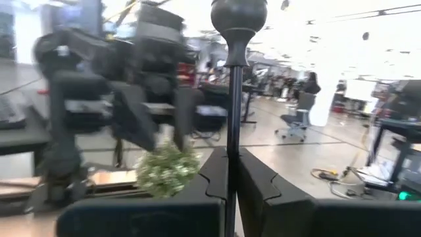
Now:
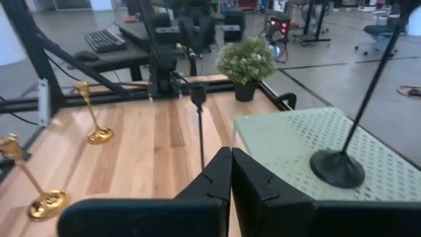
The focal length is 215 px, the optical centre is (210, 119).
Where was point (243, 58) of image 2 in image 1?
[165, 170]
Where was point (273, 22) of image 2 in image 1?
hidden
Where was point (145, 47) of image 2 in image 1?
[49, 130]
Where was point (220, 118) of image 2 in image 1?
out of view
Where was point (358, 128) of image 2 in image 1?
out of view
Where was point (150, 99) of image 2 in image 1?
[30, 215]
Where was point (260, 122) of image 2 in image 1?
out of view
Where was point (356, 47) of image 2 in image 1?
[276, 131]
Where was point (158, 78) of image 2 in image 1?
[50, 183]
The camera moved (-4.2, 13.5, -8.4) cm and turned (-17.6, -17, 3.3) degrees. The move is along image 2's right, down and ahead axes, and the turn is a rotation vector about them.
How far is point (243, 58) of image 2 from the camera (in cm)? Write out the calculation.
Match in image 1: (165, 170)
Lens distortion: small
With the camera's turn undone = (165, 170) rotated by (17.6, 17, -3.3) degrees = (231, 103)
Shift in y = 103 - 58 = 45 px
Pixels from centre = 103 - 119 = -16 px
Depth = (focal length * move down - pixels from centre * move ahead) / shift = (215 * 13.5 - (-16) * (-8.4)) / 45 = (2902.5 - 134.4) / 45 = 2768.1 / 45 = 61.5 cm
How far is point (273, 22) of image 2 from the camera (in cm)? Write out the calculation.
Match in image 1: hidden, so can't triangulate
Depth ≈ 400.2 cm
